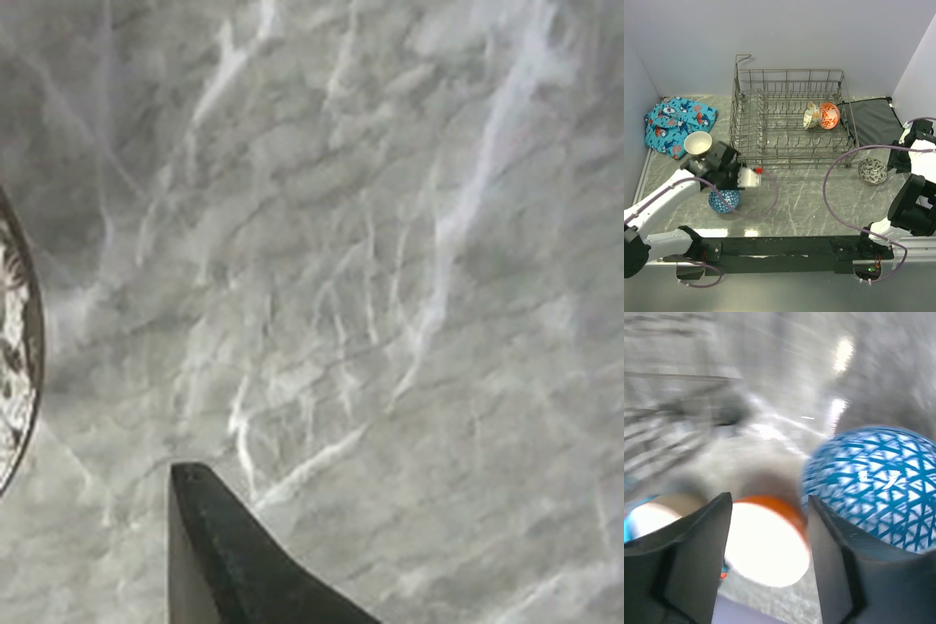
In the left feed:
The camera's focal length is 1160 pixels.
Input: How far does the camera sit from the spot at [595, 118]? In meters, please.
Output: About 0.237 m from the camera.
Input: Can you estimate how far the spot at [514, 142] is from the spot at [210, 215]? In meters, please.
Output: About 0.060 m, straight-line.
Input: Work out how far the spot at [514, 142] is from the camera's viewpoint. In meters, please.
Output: About 0.236 m from the camera.
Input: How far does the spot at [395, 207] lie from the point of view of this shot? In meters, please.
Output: 0.238 m, roughly.
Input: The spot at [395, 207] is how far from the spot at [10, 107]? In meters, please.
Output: They're about 0.079 m apart.
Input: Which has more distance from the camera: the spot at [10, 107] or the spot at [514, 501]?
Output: It's the spot at [514, 501].
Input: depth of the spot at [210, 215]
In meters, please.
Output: It's 0.232 m away.
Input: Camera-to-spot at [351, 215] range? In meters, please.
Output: 0.238 m from the camera.
